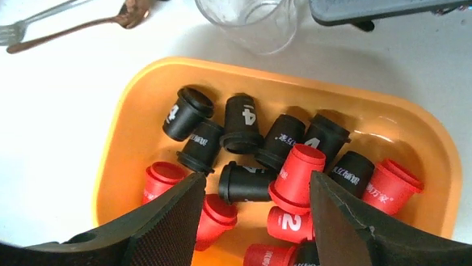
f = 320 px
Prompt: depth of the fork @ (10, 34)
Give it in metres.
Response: 0.373

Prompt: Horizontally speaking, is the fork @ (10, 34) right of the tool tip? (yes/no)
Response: no

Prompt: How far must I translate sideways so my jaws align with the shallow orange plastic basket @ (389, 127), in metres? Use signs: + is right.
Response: 0.108

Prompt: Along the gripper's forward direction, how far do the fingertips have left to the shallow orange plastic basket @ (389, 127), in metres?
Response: 0.085

